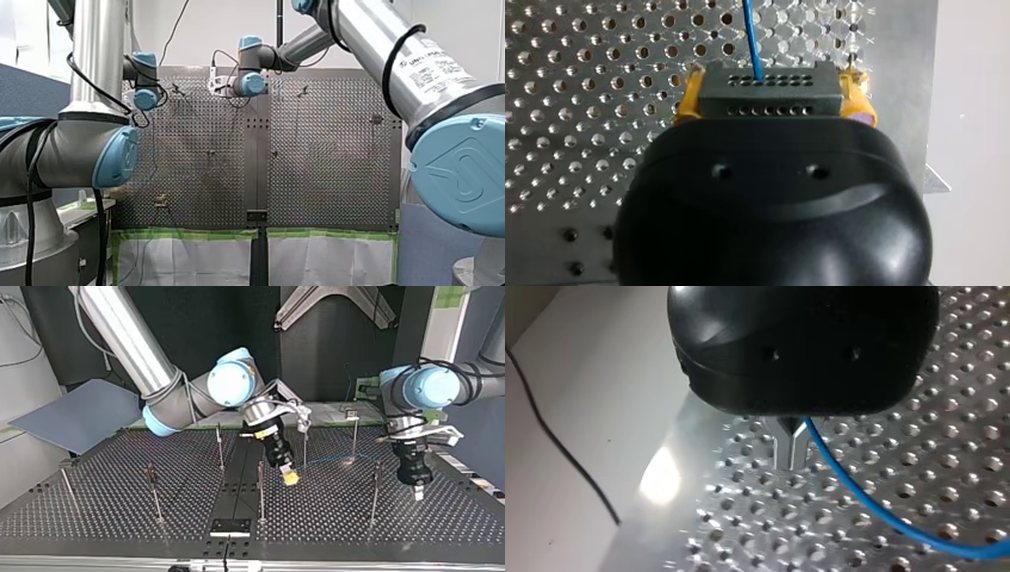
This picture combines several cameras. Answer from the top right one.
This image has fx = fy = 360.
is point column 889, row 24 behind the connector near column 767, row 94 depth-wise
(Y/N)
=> Y
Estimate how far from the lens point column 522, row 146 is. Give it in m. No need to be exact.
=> 0.26 metres
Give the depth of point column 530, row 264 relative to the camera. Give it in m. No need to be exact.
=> 0.29 metres
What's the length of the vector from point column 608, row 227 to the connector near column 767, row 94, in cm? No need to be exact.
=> 22 centimetres
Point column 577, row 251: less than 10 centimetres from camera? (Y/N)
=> N
